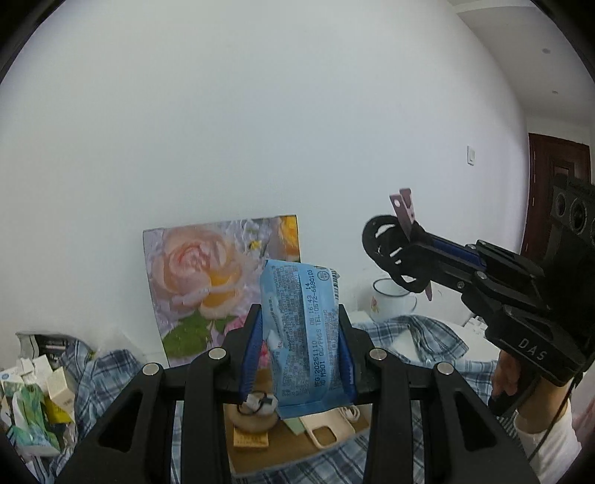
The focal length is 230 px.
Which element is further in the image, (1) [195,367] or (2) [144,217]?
(2) [144,217]

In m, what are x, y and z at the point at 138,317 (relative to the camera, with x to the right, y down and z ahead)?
(-0.346, 0.143, 0.397)

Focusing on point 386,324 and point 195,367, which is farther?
point 386,324

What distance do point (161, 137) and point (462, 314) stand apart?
1.618 meters

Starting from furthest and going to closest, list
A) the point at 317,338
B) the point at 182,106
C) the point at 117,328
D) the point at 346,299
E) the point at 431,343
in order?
the point at 346,299 > the point at 431,343 > the point at 117,328 > the point at 182,106 > the point at 317,338

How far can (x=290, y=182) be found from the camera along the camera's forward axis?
18.93 inches

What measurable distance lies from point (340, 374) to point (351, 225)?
1.737 ft

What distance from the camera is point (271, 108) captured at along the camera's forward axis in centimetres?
41.5

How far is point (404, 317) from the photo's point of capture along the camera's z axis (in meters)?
0.535

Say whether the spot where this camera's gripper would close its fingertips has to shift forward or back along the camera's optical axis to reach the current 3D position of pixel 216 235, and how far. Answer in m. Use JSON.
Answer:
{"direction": "forward", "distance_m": 0.267}

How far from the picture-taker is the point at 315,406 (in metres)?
0.084

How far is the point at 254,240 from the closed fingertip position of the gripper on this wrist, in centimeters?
30.8

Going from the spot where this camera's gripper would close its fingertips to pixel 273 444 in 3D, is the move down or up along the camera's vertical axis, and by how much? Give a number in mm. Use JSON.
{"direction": "down", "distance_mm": 262}

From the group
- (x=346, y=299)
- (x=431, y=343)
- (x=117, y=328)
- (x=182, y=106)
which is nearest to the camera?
(x=182, y=106)

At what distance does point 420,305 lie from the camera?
2.762ft

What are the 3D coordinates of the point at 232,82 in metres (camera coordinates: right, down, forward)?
(-0.134, -0.347, 0.361)

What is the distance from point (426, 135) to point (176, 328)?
36.26 inches

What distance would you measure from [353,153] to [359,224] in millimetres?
190

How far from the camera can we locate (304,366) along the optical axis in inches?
3.46

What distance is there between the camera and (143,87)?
28.2 centimetres

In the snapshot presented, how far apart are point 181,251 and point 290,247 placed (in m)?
0.208

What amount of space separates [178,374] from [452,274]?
138mm

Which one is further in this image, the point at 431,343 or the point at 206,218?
the point at 431,343

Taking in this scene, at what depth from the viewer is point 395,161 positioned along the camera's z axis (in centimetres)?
60.0

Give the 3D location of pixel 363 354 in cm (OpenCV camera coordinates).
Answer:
(2.5, 3.9, 7.9)

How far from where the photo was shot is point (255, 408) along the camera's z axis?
27.5 cm

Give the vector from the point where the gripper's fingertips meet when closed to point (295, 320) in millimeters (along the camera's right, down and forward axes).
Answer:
(0, -5, -34)
